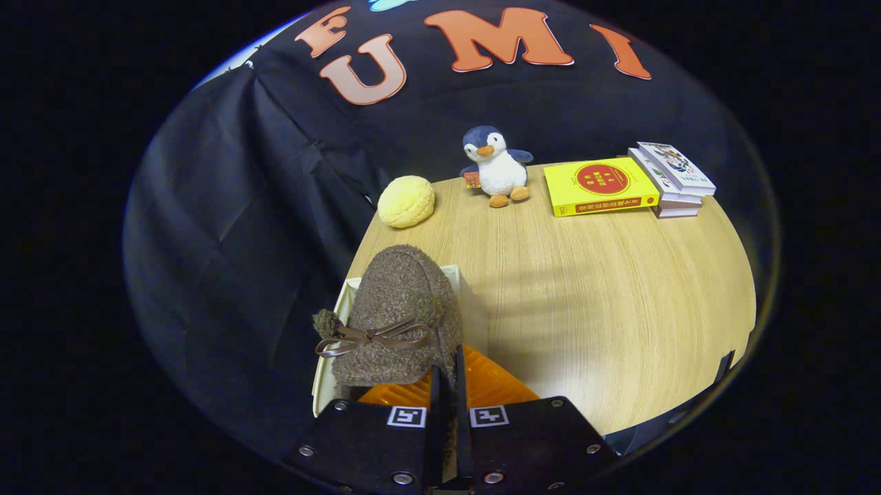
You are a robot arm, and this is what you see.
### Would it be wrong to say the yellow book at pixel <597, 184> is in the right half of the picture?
no

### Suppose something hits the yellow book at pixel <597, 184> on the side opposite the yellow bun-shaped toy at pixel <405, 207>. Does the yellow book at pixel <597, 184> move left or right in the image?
left

